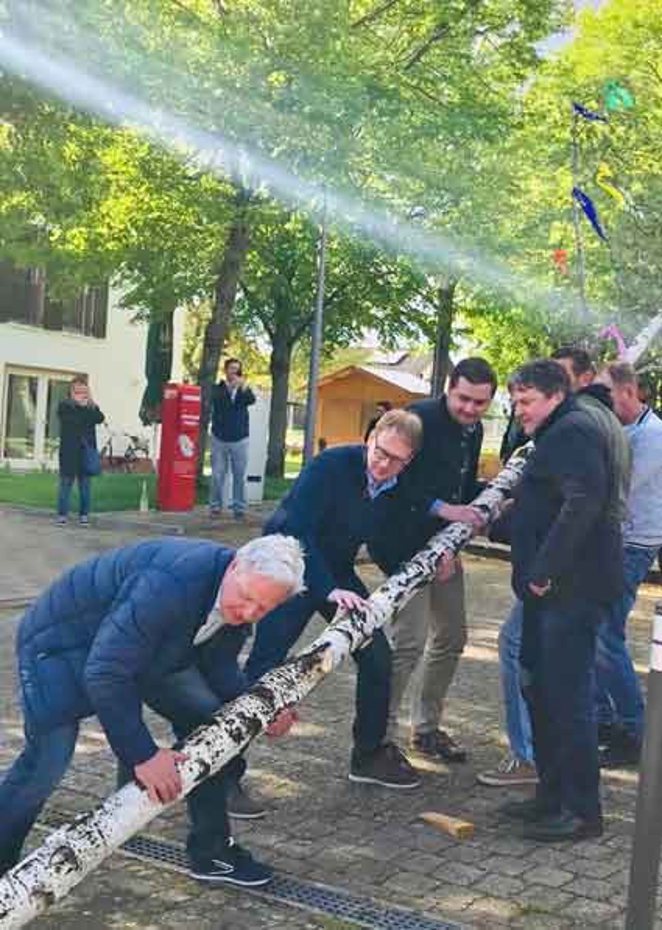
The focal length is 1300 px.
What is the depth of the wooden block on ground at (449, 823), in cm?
538.3
